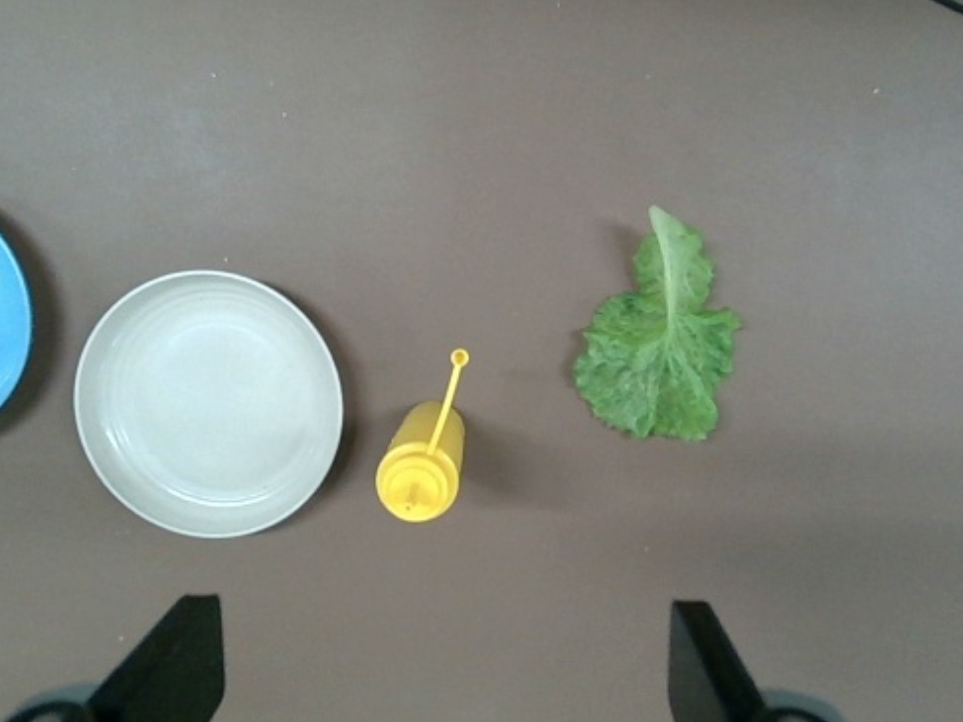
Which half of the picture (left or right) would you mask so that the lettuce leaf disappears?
right
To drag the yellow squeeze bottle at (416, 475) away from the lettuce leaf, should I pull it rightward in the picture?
no
